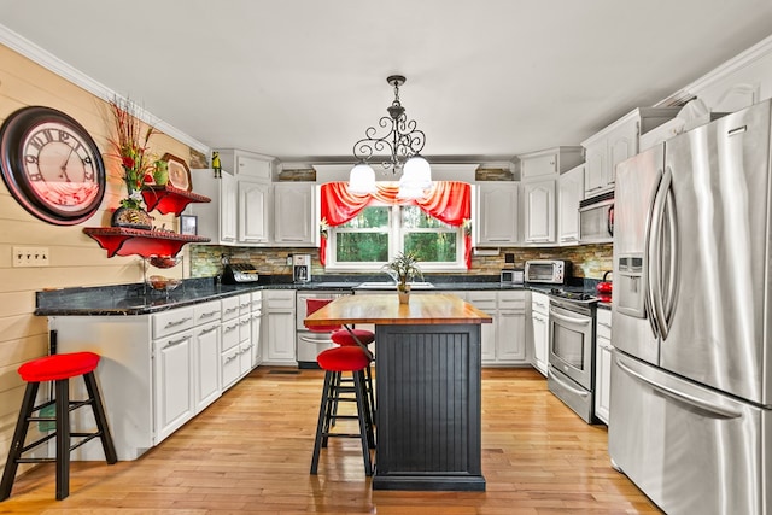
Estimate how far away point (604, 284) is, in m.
3.03
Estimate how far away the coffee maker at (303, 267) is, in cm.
481.6
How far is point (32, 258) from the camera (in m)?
2.32
